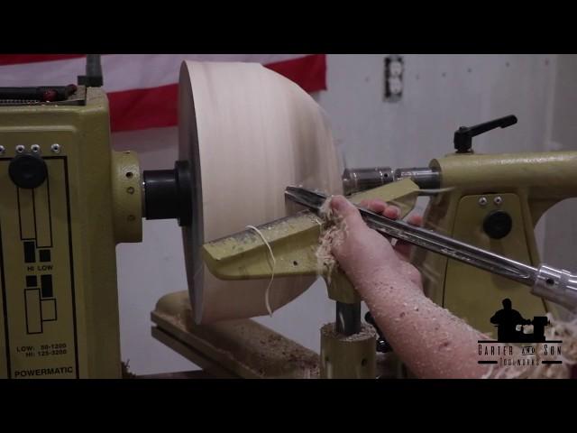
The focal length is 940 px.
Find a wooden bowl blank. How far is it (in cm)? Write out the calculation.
Location: (247, 171)
Edge pixels: (234, 317), (254, 63)
Apparent size = sqrt((254 - 234)^2 + (317 - 63)^2) = 255 px
Physical size: about 37.0 cm
Depth = focal length * physical size / apparent size = 940 * 37.0 / 255 = 136.4 cm
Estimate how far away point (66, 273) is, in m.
1.299
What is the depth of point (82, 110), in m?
1.280
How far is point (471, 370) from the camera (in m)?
1.077
